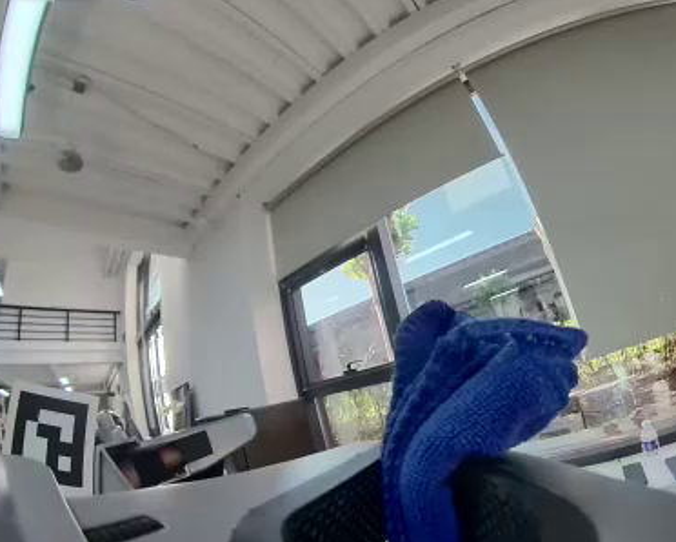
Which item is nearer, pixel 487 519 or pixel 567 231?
pixel 487 519

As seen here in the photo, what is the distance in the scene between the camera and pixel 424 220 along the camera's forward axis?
156.2 cm

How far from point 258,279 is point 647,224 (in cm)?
232.9

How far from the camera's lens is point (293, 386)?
189.1 cm

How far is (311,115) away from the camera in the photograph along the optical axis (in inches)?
71.03

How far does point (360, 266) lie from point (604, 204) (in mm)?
1367

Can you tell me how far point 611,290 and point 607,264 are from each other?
0.109m

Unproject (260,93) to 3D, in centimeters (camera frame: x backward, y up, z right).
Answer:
(-183.5, 122.3, -58.5)

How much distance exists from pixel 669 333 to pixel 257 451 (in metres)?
1.828

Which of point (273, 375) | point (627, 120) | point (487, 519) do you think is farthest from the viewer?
point (273, 375)

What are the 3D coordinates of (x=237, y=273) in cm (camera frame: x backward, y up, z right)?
(-215.8, -1.3, -77.3)

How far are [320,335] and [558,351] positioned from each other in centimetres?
193.6

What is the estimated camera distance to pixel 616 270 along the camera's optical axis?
73.9cm

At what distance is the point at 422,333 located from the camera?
0.102 meters

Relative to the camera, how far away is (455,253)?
1395 mm

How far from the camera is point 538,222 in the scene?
99.4cm

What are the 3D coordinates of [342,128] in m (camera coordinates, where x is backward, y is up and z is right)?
(-1.793, 0.951, -0.004)

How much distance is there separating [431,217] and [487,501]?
5.250ft

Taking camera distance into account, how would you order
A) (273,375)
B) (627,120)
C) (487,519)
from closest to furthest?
(487,519) < (627,120) < (273,375)

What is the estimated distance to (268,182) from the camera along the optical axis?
2246mm

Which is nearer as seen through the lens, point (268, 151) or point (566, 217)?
point (566, 217)

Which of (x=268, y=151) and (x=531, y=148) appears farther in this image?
(x=268, y=151)

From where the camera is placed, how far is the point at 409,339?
0.340 feet
